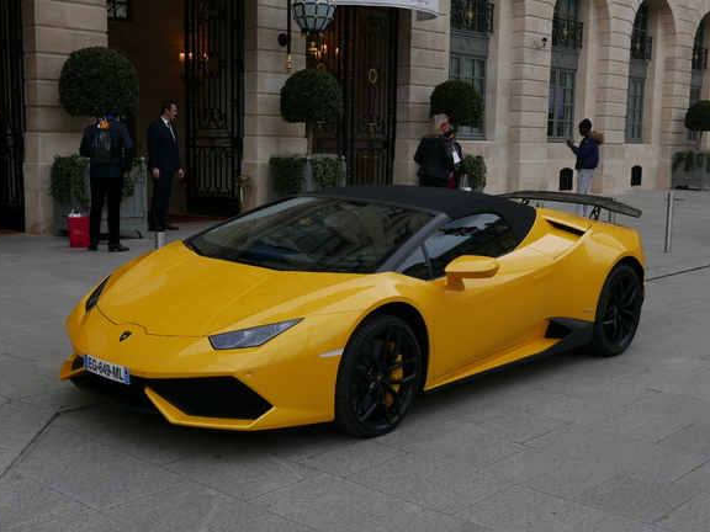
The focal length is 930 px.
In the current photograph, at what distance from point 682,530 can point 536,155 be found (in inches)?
737

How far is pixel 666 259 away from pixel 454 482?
28.5 ft

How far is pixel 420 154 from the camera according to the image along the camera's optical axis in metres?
12.6

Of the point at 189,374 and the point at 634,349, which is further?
the point at 634,349

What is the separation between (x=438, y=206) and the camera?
220 inches

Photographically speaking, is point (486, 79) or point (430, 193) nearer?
point (430, 193)

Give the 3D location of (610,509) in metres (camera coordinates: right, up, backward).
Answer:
(1.09, -1.04, -3.97)

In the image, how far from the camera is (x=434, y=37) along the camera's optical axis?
18799 mm

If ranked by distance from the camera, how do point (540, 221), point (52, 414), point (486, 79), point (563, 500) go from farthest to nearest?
point (486, 79) > point (540, 221) > point (52, 414) > point (563, 500)

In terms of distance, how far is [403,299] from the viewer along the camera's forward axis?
16.0 feet

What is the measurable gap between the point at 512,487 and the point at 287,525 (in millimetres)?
1085

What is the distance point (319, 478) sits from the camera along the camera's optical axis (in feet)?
13.9

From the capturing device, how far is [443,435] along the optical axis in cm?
490

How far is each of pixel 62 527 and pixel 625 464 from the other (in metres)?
2.61

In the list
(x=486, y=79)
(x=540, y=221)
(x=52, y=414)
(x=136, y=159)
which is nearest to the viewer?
(x=52, y=414)

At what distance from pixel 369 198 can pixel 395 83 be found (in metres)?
13.3

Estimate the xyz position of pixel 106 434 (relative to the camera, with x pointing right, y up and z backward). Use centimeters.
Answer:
(-127, -86, -474)

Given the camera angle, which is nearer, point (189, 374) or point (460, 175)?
point (189, 374)

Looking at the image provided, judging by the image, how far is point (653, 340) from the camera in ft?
24.1

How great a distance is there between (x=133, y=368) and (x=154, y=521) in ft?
2.89

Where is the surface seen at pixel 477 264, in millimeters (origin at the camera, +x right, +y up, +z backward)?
(672, 10, -5099)

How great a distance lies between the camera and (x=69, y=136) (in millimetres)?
12714

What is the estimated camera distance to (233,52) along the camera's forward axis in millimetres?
15669
